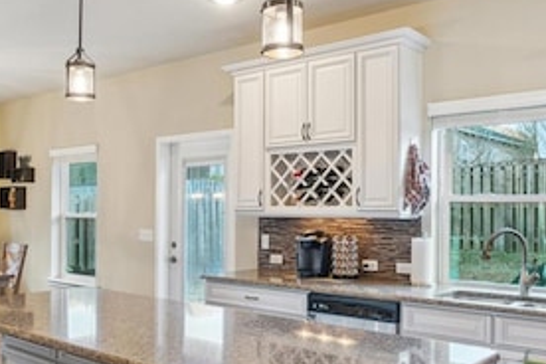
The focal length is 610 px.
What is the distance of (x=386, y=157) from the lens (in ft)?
12.7

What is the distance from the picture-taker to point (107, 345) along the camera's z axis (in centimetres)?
197

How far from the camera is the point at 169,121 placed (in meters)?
5.56

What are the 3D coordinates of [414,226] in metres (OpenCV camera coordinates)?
(0.91, 0.30, 4.05)

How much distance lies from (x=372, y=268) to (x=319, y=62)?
1422 mm

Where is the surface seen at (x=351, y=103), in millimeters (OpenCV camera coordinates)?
(488, -483, 4005)

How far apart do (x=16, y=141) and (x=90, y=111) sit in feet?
4.96

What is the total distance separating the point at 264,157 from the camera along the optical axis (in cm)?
442

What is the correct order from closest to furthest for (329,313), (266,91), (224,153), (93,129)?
(329,313) < (266,91) < (224,153) < (93,129)

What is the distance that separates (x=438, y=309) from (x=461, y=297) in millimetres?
209

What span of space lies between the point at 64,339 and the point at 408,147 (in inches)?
100.0

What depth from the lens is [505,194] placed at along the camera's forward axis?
3830mm

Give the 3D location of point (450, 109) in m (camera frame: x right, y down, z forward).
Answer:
(1.08, -0.43, 3.92)

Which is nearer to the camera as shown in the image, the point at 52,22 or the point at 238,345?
the point at 238,345

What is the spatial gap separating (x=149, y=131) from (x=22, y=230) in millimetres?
2540

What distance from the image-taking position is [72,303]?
2827mm

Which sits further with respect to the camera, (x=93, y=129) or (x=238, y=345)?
(x=93, y=129)

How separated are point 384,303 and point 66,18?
2.91 m

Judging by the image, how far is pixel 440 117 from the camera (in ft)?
13.1

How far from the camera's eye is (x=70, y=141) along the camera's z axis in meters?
6.56

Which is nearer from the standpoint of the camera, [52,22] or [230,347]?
[230,347]

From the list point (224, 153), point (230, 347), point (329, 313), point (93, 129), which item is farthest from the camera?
point (93, 129)

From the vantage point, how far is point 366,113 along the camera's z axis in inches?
155
